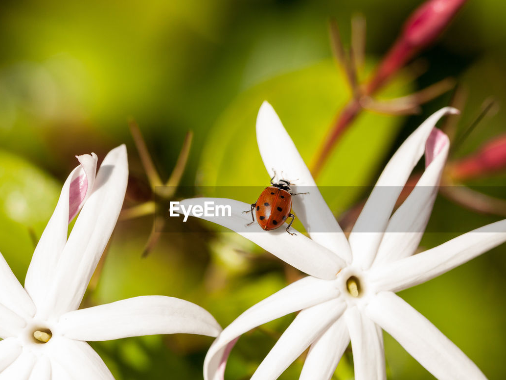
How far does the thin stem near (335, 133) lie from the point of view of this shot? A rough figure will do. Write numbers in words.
ninety-four millimetres
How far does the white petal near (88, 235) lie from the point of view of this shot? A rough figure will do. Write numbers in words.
seventy millimetres
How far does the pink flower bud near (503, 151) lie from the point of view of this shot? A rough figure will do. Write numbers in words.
ninety-three millimetres
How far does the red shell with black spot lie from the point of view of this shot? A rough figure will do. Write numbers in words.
sixty-eight millimetres
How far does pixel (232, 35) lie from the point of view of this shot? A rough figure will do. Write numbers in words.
one hundred twenty-five millimetres
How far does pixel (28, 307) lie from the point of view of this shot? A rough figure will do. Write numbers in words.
seventy-one millimetres
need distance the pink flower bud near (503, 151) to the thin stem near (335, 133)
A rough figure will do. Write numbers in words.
twenty-four millimetres
